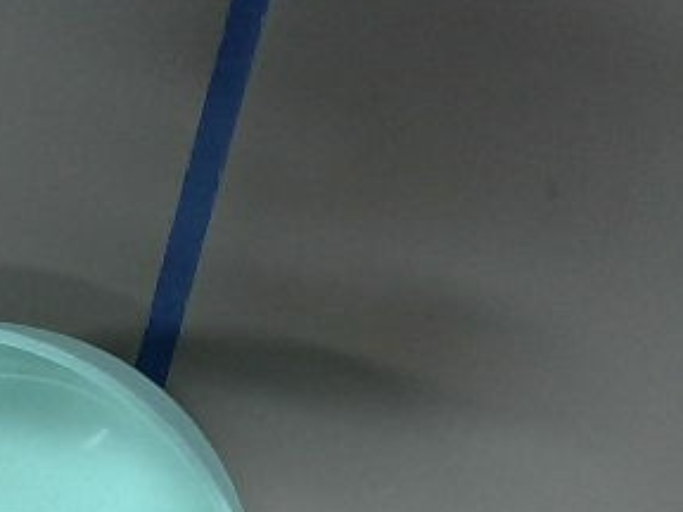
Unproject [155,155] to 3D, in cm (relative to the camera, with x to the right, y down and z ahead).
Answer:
(-5.0, -2.7, 29.6)

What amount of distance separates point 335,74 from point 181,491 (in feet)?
0.39

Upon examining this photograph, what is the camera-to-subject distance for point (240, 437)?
12.06 inches

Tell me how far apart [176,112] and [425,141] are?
0.07 metres

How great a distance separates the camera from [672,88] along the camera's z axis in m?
0.29

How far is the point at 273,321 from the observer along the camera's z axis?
30.1 centimetres

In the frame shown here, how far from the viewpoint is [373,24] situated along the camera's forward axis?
0.950 feet

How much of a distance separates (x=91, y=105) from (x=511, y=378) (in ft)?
0.44

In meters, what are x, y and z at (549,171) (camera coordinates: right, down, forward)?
(0.053, -0.021, 0.292)

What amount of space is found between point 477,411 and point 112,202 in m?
0.12

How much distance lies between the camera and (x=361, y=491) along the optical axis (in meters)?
0.31

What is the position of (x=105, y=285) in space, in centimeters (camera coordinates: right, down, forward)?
(-6.6, 0.8, 30.2)

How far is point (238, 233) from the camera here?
0.979 feet

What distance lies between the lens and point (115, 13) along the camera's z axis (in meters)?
0.29

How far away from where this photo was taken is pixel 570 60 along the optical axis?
28.9cm

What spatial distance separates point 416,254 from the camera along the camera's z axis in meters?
0.30

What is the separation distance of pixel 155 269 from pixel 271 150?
0.149 ft

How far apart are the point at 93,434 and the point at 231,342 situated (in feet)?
0.15
